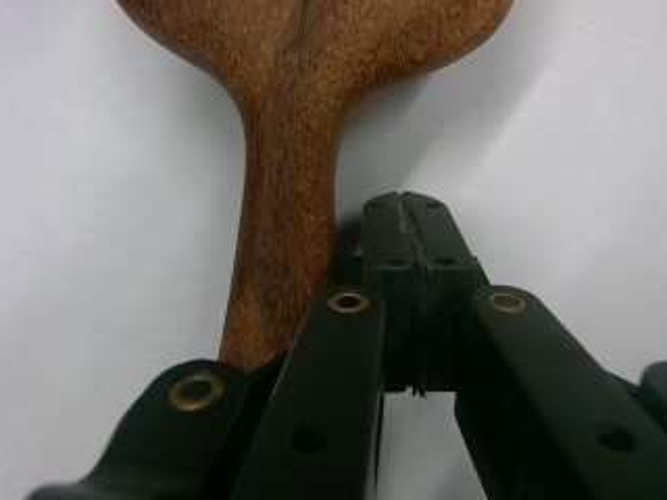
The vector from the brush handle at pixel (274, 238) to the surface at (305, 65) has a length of 0.030 m.
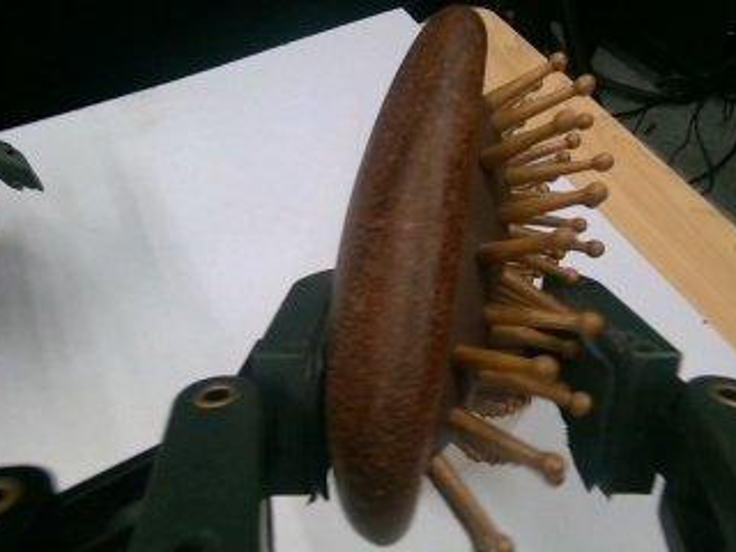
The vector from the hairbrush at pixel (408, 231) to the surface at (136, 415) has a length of 0.283 m.
